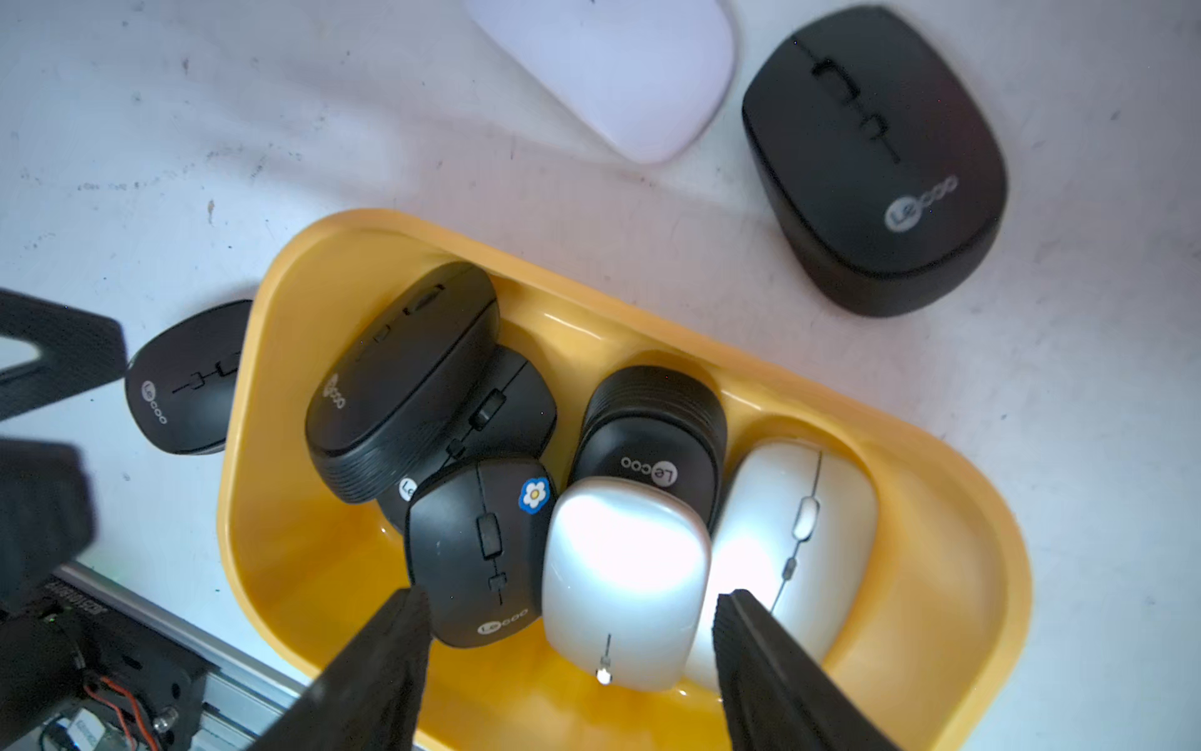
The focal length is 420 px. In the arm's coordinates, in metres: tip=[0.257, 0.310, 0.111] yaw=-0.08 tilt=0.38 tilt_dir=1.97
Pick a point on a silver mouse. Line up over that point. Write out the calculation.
Silver mouse: at (623, 573)
Spot straight below the gripper: (613, 509)
Offset right in the picture ≈ 0.004 m
Offset up in the picture ≈ -0.023 m
Picture right, in the arm's axes = (cos(yaw), sin(yaw)) = (cos(-0.08), sin(-0.08)) = (0.997, -0.080)
Picture up, in the arm's axes = (-sin(yaw), cos(yaw)) = (0.080, 0.997)
Move = offset right · picture right + offset up · picture up = 0.004 · (0.997, -0.080) + (-0.023) · (0.080, 0.997) = (0.002, -0.023) m
New position = tip + move = (0.257, 0.310) + (0.002, -0.023) = (0.259, 0.287) m
Distance to move = √(0.002² + (-0.023)²) = 0.023 m
Lined up already (within 0.02 m)? 0.023 ≥ 0.02, so no
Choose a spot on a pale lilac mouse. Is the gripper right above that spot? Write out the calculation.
Pale lilac mouse: at (618, 72)
Spot straight below the gripper: (613, 509)
Offset right in the picture ≈ -0.004 m
Offset up in the picture ≈ 0.153 m
Picture right, in the arm's axes = (cos(yaw), sin(yaw)) = (cos(-0.08), sin(-0.08)) = (0.997, -0.080)
Picture up, in the arm's axes = (-sin(yaw), cos(yaw)) = (0.080, 0.997)
Move = offset right · picture right + offset up · picture up = -0.004 · (0.997, -0.080) + 0.153 · (0.080, 0.997) = (0.008, 0.153) m
New position = tip + move = (0.257, 0.310) + (0.008, 0.153) = (0.265, 0.463) m
Distance to move = √(0.008² + 0.153²) = 0.153 m
Lined up (within 0.02 m)? 0.153 ≥ 0.02, so no
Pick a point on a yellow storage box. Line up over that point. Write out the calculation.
Yellow storage box: at (293, 520)
Spot straight below the gripper: (613, 509)
Offset right in the picture ≈ -0.138 m
Offset up in the picture ≈ -0.018 m
Picture right, in the arm's axes = (cos(yaw), sin(yaw)) = (cos(-0.08), sin(-0.08)) = (0.997, -0.080)
Picture up, in the arm's axes = (-sin(yaw), cos(yaw)) = (0.080, 0.997)
Move = offset right · picture right + offset up · picture up = -0.138 · (0.997, -0.080) + (-0.018) · (0.080, 0.997) = (-0.139, -0.007) m
New position = tip + move = (0.257, 0.310) + (-0.139, -0.007) = (0.118, 0.303) m
Distance to move = √((-0.139)² + (-0.007)²) = 0.139 m
Lined up already (within 0.02 m)? 0.139 ≥ 0.02, so no
